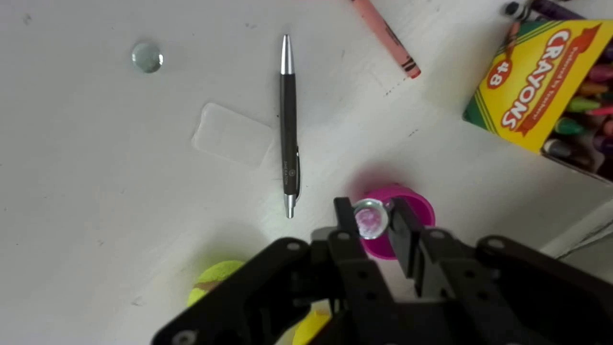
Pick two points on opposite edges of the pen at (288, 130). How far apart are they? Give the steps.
Real size ~ 13.7 cm
Edges: (283, 35), (293, 215)
Apparent size = sqrt((293 - 283)**2 + (215 - 35)**2) = 180 px
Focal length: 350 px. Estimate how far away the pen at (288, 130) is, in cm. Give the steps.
Depth = focal length * real size / apparent size = 350 * 13.7 / 180 = 26.6 cm
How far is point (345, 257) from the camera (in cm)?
11.4
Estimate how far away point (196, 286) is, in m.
0.262
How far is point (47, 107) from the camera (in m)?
0.238
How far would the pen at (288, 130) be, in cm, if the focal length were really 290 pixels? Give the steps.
Depth = focal length * real size / apparent size = 290 * 13.7 / 180 = 22.1 cm
